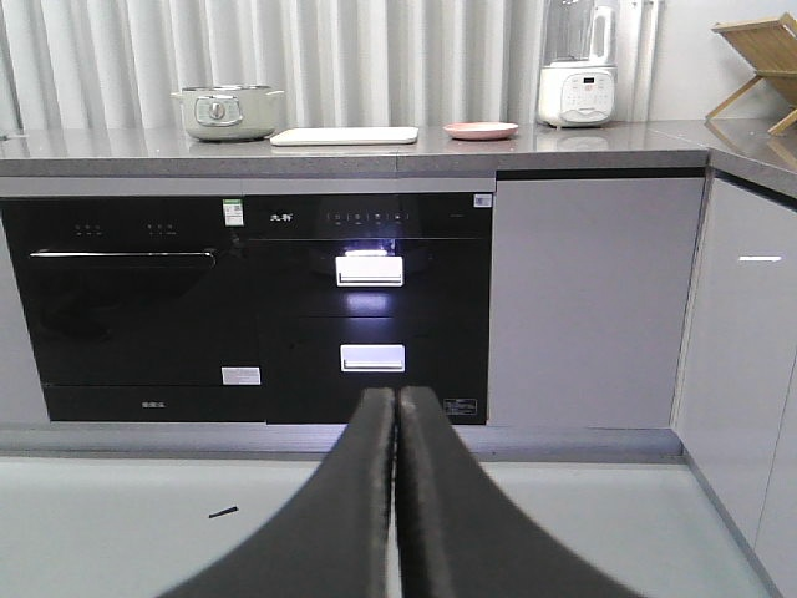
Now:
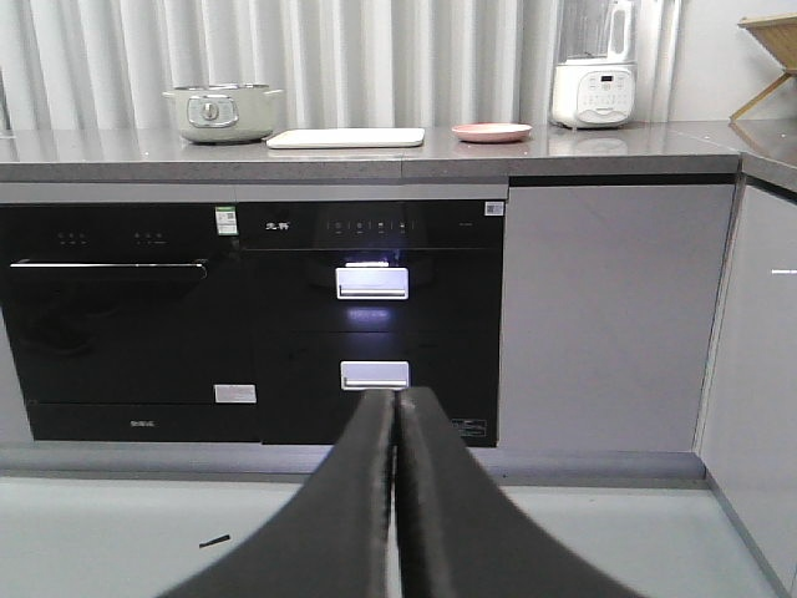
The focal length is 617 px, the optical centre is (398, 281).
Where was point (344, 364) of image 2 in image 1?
[343, 347]
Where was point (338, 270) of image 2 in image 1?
[337, 259]
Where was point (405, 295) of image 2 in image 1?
[400, 282]
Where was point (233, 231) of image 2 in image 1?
[240, 222]
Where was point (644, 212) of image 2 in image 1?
[621, 203]
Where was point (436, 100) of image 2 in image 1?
[429, 100]
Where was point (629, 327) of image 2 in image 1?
[609, 310]
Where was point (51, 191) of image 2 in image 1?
[69, 185]
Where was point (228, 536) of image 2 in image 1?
[236, 508]
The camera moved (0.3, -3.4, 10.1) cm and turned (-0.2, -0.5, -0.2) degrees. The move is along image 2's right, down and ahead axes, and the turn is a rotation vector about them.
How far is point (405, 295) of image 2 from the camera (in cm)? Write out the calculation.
In image 1: (400, 282)
Lens distortion: small
Without the rotation = (400, 282) rotated by (0.2, 0.5, 0.2) degrees = (405, 280)
Disparity in y = 280 - 295 = -15 px
Pixels from centre = 280 - 281 = -1 px
Depth = (focal length × move down - pixels from centre × move ahead) / disparity = (617 × (-3.4) - (-1) × 10.1) / (-15) = (-2097.8 - (-10.1)) / (-15) = -2087.7 / (-15) = 139.2 cm
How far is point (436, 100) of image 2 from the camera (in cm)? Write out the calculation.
In image 1: (429, 100)
Lens distortion: small
Without the rotation = (429, 100) rotated by (0.2, 0.5, 0.2) degrees = (435, 98)
Disparity in y = 98 - 100 = -2 px, too small to triangulate
Depth by eye ≈ 187.5 cm
